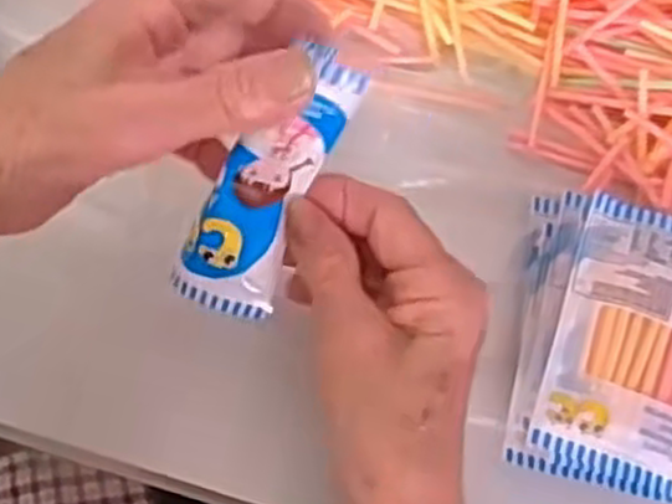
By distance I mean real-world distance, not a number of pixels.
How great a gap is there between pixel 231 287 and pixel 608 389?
0.14 metres

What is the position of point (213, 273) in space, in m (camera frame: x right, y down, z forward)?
(-0.045, 0.008, 0.346)

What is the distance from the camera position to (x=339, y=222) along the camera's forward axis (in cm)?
33.8

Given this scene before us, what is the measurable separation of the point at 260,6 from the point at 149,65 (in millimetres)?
47

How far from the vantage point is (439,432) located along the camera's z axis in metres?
0.31

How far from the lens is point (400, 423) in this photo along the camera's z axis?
0.31 meters

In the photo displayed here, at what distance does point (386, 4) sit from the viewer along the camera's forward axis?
17.44 inches

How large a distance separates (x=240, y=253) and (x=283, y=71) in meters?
0.09

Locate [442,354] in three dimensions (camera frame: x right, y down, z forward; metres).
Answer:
(0.034, 0.034, 0.314)

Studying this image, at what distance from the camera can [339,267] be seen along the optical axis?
0.33 meters

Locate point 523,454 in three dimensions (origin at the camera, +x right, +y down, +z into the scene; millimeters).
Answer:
(71, 78, 373)

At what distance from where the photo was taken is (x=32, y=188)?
28.4 cm

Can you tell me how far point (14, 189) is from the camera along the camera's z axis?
0.926 feet

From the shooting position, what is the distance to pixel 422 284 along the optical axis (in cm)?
31.9

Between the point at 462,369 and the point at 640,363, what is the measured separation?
3.31 inches

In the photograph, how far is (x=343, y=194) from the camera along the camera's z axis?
33.8 cm

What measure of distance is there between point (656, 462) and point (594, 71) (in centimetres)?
17.8

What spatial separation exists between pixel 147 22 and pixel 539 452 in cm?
21.4
